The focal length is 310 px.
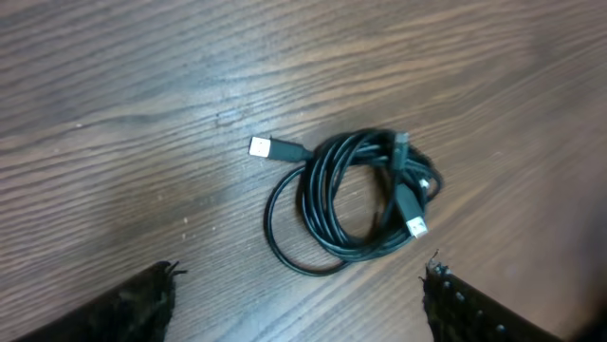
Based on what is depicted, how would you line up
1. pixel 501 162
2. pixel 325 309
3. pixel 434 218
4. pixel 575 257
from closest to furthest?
pixel 325 309, pixel 434 218, pixel 501 162, pixel 575 257

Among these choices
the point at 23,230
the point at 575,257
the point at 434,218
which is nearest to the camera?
the point at 23,230

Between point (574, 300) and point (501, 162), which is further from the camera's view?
point (574, 300)

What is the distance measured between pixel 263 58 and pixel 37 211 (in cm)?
17.3

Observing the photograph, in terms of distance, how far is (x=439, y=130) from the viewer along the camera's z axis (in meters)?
0.274

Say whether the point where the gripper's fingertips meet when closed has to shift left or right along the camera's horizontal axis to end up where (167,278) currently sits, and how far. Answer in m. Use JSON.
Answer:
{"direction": "left", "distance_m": 0.039}

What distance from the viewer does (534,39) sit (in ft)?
1.010

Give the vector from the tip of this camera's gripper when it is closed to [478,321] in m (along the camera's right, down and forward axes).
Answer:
(0.040, 0.000, -0.027)

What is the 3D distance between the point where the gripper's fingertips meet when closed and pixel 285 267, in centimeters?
14.4

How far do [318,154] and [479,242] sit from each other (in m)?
0.185

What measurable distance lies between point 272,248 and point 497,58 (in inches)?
10.80

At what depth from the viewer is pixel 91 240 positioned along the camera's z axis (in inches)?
7.59

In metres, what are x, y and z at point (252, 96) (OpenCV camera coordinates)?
(-0.037, -0.054, 0.222)

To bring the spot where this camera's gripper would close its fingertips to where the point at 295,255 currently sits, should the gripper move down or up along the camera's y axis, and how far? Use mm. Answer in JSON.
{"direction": "down", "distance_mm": 30}

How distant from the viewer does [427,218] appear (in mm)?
272

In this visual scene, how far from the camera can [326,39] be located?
0.239 m

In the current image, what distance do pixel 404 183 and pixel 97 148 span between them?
0.214 meters

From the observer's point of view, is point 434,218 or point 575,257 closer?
point 434,218

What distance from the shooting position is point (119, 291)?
0.234 feet

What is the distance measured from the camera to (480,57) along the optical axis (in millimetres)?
287

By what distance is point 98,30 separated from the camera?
0.191 m

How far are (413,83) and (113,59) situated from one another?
0.226 m

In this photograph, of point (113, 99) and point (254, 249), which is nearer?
point (113, 99)

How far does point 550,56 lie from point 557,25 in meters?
0.034

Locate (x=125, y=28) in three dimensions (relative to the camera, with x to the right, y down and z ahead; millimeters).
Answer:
(-115, -91, 196)

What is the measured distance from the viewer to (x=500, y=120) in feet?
0.972

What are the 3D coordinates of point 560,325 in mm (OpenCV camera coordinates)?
(276, 166, 329)
